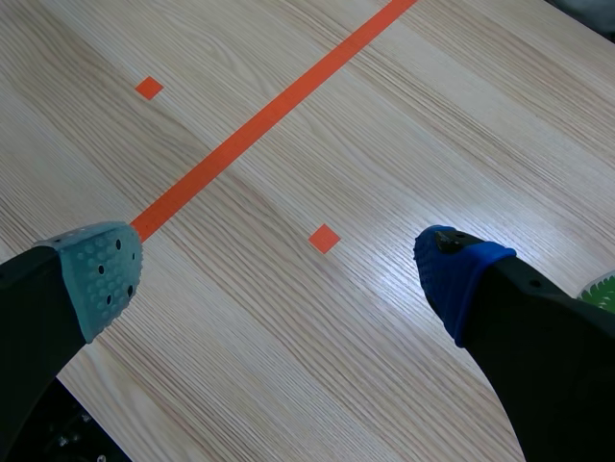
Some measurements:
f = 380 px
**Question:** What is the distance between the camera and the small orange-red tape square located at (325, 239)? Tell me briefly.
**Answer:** Somewhere near 31.5 centimetres.

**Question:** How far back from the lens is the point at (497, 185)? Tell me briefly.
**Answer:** It's 34.6 centimetres away.

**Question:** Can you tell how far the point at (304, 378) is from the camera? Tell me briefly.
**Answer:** 27.8 centimetres, roughly.

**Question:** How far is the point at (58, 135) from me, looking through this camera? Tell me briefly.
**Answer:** The depth is 32.4 centimetres.

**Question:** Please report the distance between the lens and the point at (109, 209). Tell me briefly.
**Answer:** Estimated at 30.6 centimetres.

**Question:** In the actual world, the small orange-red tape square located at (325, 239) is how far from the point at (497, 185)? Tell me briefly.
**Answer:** I'd say 17.0 centimetres.

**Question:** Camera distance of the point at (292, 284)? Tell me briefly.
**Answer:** About 30.0 centimetres from the camera.

